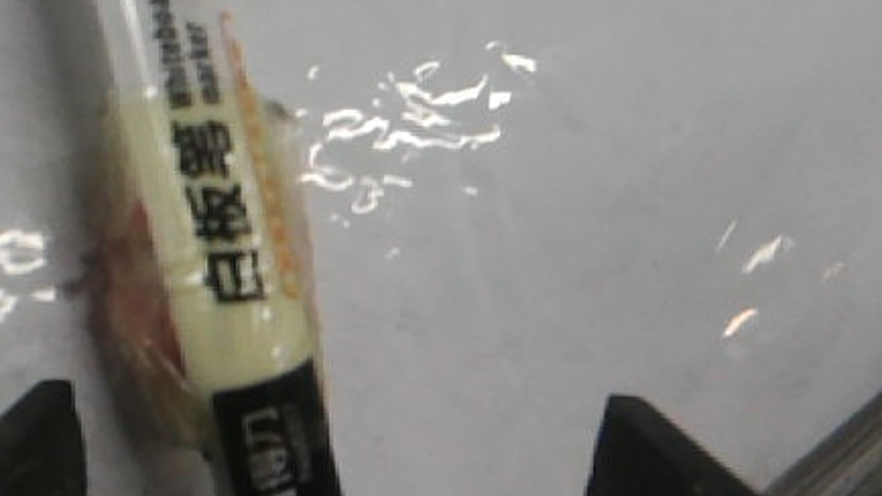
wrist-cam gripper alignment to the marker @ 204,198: Left: 0.6 inches / up: 1.1 inches
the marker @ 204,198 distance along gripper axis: 0.4 inches
